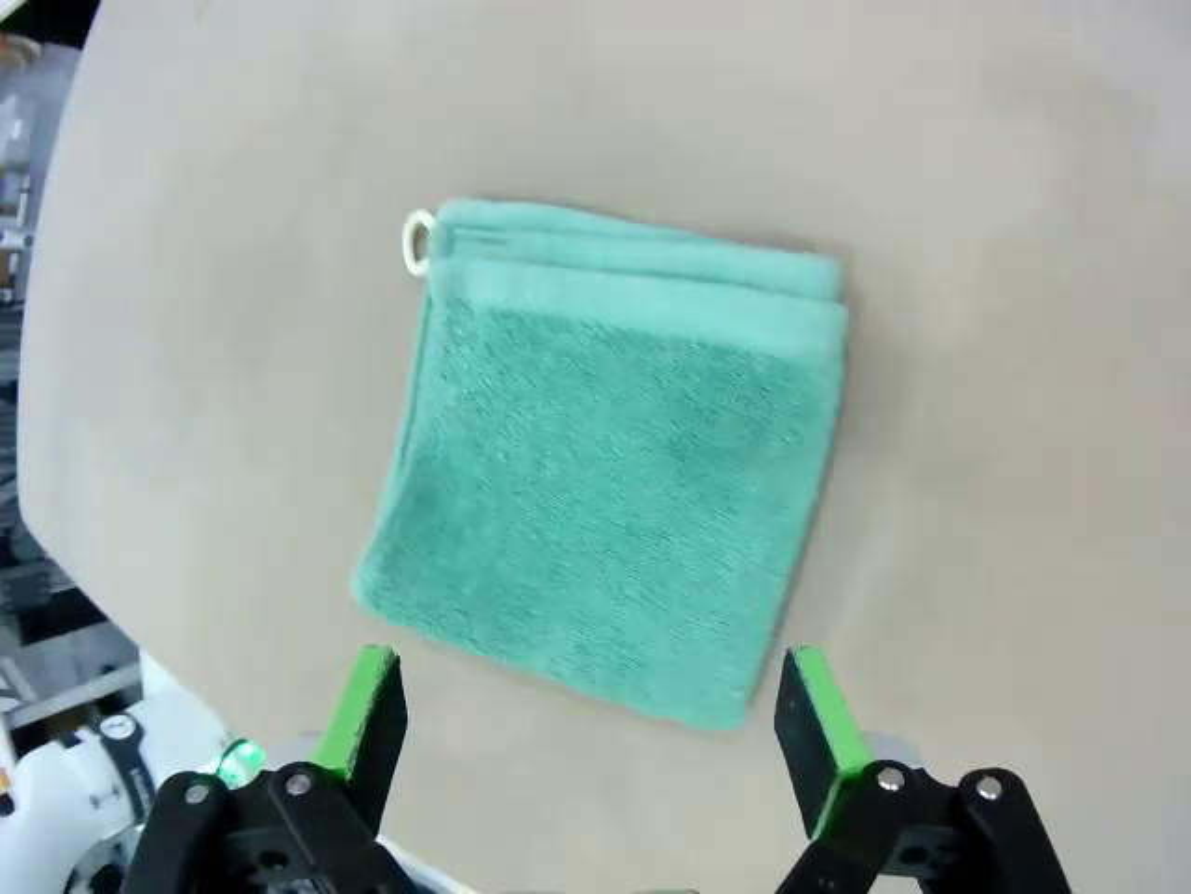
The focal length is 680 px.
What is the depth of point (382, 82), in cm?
29.1
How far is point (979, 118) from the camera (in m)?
0.195
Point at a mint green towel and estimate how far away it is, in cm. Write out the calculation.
Location: (615, 446)
Endpoints: (555, 678), (655, 229)
Size in pixels = sqrt((655 - 555)^2 + (678 - 229)^2) = 460 px
True size: about 18.7 cm
Distance from the camera = focal length * true size / size in pixels = 680 * 18.7 / 460 = 27.6 cm
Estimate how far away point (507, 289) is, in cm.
27.0
